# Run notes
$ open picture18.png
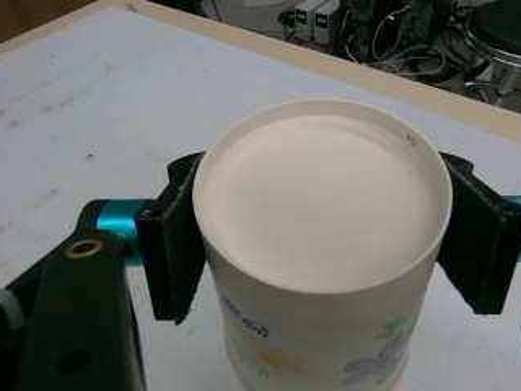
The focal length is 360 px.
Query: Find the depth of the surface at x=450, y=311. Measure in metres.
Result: 0.232
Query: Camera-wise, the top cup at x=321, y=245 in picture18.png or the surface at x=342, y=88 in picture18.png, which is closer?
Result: top cup at x=321, y=245 in picture18.png
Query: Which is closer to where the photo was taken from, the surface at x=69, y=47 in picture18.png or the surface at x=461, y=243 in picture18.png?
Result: surface at x=461, y=243 in picture18.png
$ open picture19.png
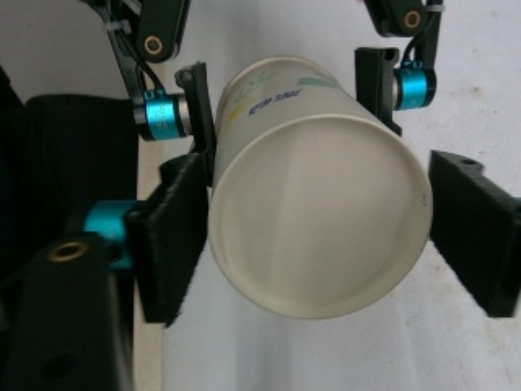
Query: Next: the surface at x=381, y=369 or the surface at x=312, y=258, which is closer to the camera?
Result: surface at x=312, y=258
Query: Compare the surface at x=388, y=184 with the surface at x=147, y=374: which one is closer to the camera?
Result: surface at x=388, y=184
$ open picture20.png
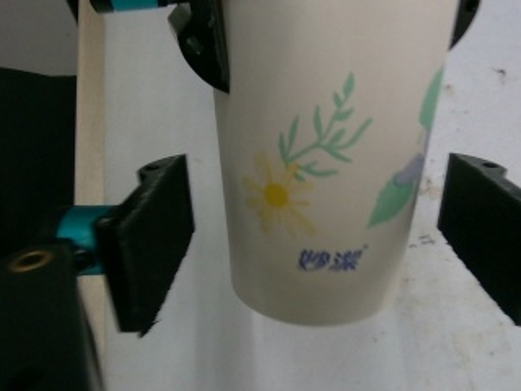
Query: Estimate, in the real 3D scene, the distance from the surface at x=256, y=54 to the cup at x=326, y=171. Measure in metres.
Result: 0.028
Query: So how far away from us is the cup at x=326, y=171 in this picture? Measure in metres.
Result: 0.076
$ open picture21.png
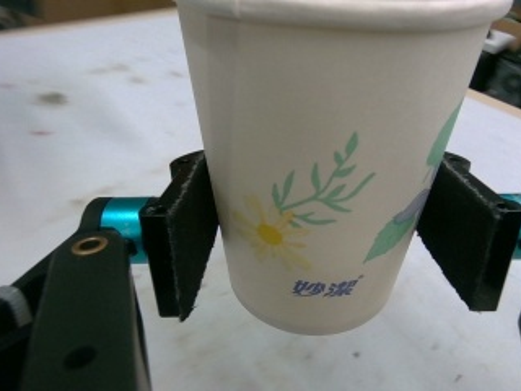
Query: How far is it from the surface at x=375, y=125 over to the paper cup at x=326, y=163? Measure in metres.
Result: 0.012
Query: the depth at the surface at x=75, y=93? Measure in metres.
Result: 0.327
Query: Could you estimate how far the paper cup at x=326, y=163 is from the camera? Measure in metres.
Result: 0.067
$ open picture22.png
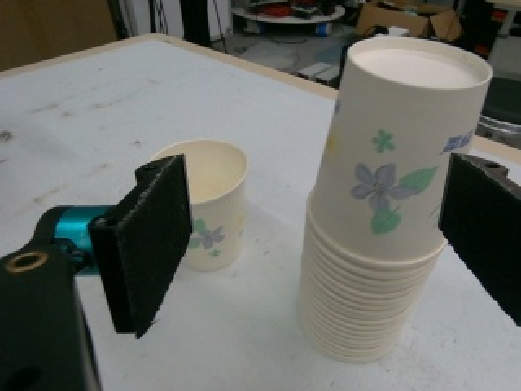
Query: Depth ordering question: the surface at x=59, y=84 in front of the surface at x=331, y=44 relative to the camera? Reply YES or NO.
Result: YES
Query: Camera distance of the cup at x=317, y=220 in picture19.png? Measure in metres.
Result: 0.083
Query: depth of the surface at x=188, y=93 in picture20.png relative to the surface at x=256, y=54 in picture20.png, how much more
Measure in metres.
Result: 0.127
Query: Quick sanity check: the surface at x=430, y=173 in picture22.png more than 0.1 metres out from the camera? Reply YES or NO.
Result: YES
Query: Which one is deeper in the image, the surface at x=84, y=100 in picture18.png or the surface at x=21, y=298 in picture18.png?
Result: surface at x=84, y=100 in picture18.png
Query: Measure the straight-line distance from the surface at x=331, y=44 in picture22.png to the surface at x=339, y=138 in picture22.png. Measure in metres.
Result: 2.743
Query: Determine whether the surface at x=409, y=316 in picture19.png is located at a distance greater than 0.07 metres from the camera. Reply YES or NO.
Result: YES
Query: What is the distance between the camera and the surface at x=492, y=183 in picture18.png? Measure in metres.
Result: 0.294
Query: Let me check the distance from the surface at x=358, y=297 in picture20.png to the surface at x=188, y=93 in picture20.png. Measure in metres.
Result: 0.151
